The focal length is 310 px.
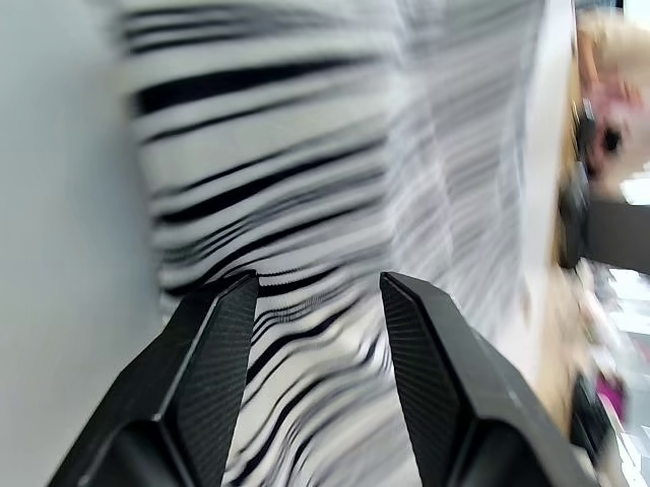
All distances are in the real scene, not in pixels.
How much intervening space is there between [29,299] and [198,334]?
0.152 feet

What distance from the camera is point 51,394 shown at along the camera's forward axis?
79 millimetres

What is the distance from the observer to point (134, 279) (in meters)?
0.083

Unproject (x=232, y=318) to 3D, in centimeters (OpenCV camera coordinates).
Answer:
(-2.3, 1.4, 7.8)

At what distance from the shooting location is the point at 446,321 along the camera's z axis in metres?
0.066

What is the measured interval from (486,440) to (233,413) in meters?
0.058

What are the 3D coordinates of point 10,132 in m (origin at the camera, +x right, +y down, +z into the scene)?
(-0.070, -0.029, 0.068)

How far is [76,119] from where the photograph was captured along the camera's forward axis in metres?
0.075

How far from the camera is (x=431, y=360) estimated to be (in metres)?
0.062

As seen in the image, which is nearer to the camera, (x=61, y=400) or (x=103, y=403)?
(x=103, y=403)

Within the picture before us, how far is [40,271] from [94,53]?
2.17 inches

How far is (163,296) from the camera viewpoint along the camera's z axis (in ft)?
0.281

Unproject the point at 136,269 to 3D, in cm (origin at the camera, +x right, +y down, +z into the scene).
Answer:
(-5.0, 0.2, 8.3)

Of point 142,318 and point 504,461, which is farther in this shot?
point 142,318

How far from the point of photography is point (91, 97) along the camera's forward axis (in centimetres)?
7.6

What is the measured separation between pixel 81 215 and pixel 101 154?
0.016 m

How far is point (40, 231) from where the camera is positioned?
0.073 meters

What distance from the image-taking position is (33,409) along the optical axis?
0.077 meters

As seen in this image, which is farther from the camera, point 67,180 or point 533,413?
point 67,180
